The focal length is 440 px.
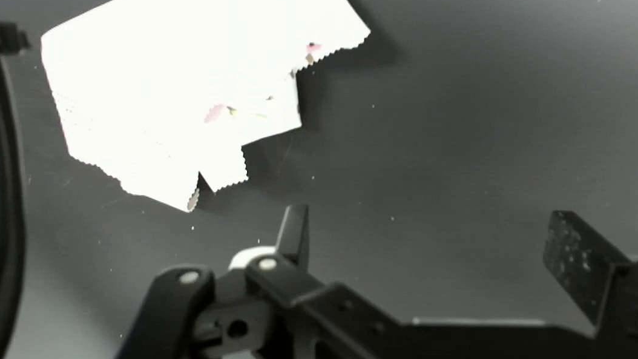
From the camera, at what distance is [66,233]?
0.331m

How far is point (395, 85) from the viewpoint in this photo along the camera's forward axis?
22.2cm

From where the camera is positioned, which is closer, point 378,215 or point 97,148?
point 378,215

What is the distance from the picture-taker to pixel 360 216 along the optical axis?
9.96 inches

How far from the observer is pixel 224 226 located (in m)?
0.285

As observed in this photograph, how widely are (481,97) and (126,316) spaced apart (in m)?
0.293

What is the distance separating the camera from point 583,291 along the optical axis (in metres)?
0.132

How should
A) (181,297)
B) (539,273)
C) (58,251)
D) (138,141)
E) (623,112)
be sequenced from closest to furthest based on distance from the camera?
(181,297)
(623,112)
(539,273)
(138,141)
(58,251)

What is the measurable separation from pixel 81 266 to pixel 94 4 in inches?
7.34

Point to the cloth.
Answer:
(169, 68)

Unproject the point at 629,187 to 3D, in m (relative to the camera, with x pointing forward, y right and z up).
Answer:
(0.203, 0.148, -0.004)

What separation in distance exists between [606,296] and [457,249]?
12.1 centimetres

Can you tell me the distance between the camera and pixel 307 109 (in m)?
0.242

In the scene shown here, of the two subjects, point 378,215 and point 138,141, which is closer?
point 378,215

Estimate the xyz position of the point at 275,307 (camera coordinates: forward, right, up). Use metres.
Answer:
(0.105, -0.010, -0.030)

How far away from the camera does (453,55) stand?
0.209 m

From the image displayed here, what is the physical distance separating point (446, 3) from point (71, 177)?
0.263 meters

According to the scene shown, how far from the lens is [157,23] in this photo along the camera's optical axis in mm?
231
